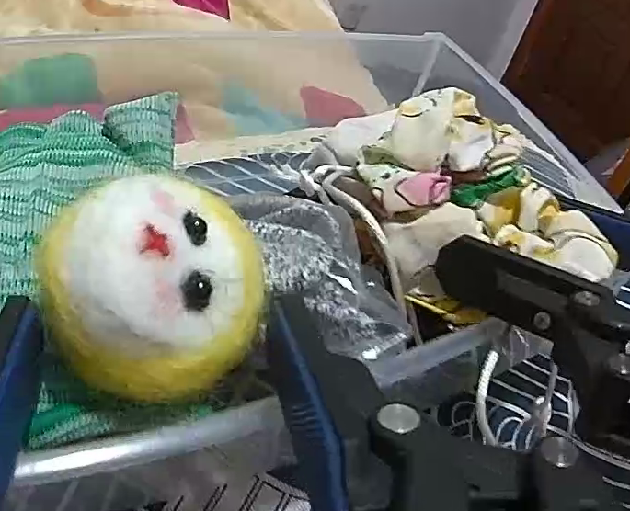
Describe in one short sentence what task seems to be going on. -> A gripper seems to be picking up or placing a fuzzy ball with a face at a clear plastic bin.
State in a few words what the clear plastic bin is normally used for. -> Storing and organizing household items.
How far is the spot near <459, 170> away from pixel <588, 314> in cm? A rough figure will do. -> 7 cm
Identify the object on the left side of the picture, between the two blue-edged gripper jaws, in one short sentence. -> It is a fuzzy yellow and white ball-shaped toy with a face.
